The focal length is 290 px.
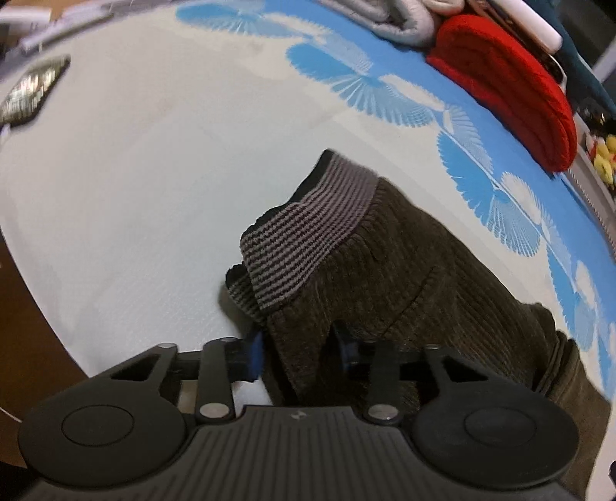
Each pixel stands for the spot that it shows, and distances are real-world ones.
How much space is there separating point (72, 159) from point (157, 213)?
0.119m

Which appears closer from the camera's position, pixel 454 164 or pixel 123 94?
pixel 123 94

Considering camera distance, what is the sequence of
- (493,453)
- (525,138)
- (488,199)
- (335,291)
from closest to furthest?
(493,453), (335,291), (488,199), (525,138)

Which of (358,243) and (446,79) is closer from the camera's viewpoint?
(358,243)

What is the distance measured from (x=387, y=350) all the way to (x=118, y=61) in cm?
45.8

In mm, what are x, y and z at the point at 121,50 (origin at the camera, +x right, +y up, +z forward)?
(-271, 314, 283)

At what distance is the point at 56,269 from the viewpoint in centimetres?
15.6

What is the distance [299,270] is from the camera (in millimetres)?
141

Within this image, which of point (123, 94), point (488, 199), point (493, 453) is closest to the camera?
point (493, 453)

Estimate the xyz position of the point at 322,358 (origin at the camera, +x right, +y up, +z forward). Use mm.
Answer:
(11, -52, 143)

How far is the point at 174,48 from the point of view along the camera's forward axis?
313mm

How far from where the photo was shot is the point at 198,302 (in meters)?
0.185

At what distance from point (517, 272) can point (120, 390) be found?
444 millimetres

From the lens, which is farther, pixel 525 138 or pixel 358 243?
pixel 525 138

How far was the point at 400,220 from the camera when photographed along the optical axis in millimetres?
185

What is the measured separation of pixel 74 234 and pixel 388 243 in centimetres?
23.1

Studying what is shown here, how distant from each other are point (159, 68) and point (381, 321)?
0.390m

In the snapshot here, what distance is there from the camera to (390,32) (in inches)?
23.21

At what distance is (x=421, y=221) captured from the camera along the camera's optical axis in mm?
196

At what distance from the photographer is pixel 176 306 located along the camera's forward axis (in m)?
0.178

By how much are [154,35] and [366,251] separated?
485 mm

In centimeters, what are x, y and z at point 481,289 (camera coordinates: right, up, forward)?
(16.2, -2.8, 21.9)

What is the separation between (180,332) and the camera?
17.2 centimetres
